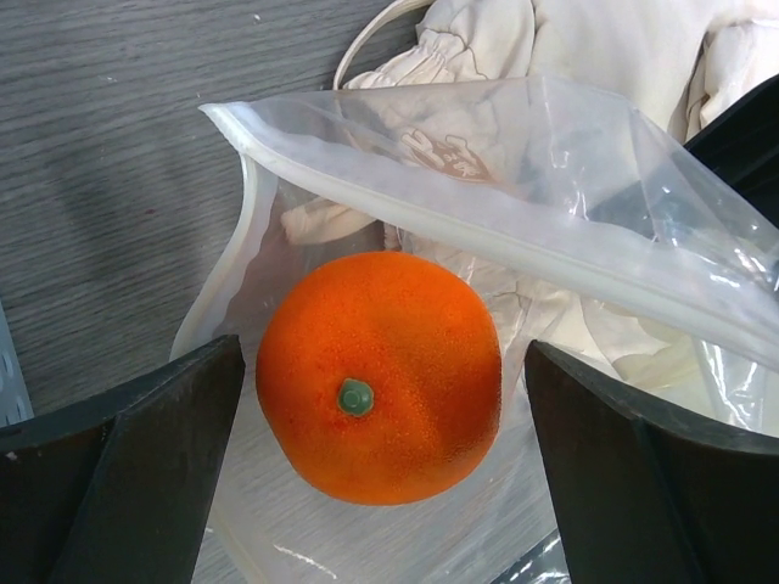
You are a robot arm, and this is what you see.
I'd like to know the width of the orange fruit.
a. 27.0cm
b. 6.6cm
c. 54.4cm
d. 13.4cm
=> b.
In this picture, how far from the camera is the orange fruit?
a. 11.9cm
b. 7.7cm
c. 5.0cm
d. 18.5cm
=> a.
